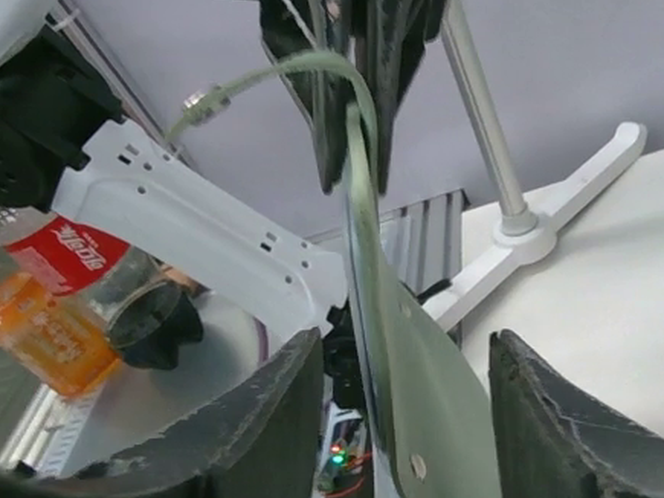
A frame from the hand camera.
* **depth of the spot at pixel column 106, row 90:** 45.3 cm
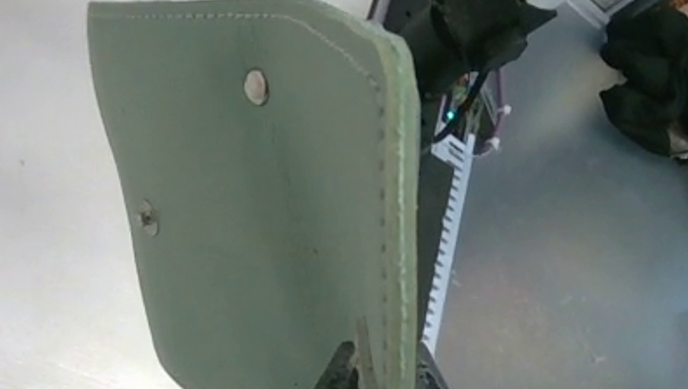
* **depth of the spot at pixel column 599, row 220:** 74.4 cm
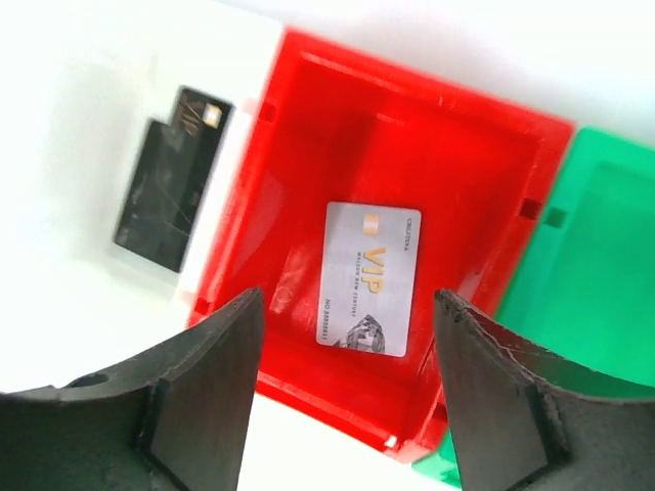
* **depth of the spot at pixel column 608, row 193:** 22.4 cm
